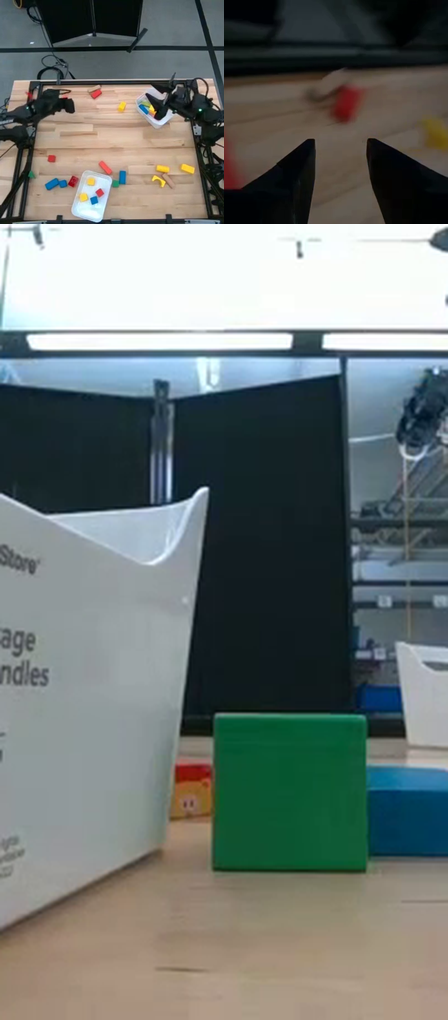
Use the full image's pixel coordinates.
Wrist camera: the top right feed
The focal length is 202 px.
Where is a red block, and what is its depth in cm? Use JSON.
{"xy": [346, 103], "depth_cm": 28.9}
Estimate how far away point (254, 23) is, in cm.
154.1
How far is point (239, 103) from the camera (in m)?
0.244
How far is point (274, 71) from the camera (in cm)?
28.6
